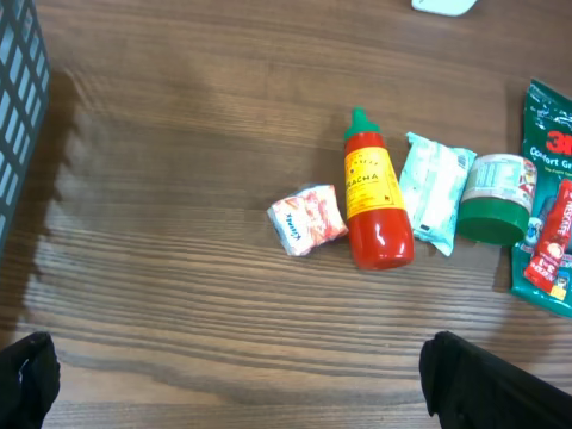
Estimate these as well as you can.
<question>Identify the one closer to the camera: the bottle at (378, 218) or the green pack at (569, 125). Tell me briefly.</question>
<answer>It looks like the bottle is nearer.</answer>
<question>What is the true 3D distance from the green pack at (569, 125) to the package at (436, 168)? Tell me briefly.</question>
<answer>I get 231 mm.</answer>
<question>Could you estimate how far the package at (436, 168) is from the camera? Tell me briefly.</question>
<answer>Roughly 430 mm from the viewpoint.</answer>
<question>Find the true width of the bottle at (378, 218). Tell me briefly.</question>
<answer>Best guess: 48 mm.</answer>
